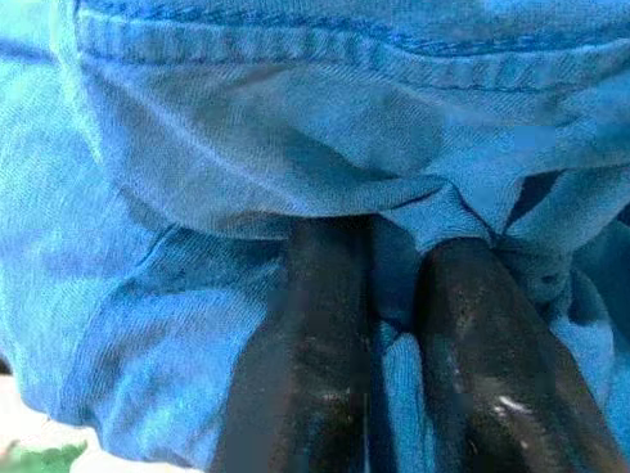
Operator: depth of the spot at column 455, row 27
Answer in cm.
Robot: 5.8
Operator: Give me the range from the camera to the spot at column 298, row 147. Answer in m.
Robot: 0.071
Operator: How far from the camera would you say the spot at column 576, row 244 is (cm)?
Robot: 8.1
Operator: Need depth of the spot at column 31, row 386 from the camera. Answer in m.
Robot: 0.110
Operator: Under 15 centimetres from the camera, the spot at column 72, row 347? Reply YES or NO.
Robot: YES
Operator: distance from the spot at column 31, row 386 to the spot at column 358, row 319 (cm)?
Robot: 7.8
